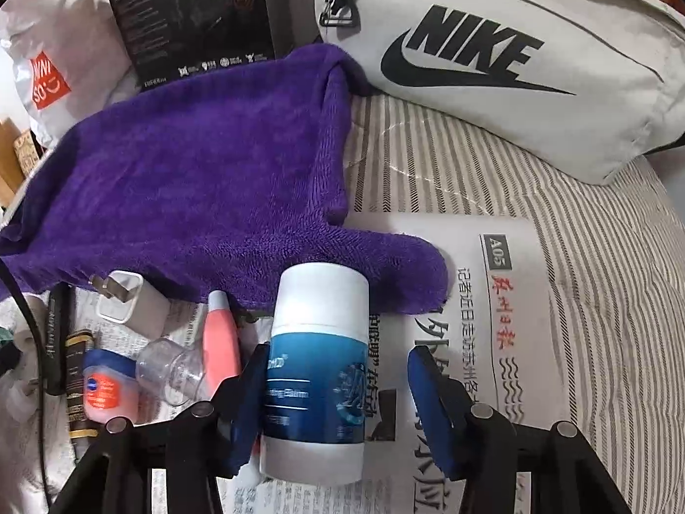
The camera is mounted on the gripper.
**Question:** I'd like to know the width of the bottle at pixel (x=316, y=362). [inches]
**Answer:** 1.3 inches

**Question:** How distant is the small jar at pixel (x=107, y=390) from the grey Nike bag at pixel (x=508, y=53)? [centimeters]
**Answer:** 29.9 centimeters

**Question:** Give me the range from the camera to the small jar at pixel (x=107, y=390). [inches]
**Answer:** 3.9 inches

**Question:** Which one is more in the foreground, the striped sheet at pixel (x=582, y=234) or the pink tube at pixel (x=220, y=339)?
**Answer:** The pink tube

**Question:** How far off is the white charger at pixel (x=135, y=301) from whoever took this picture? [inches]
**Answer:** 4.5 inches

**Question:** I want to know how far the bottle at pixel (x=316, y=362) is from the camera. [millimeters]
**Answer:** 91 millimeters

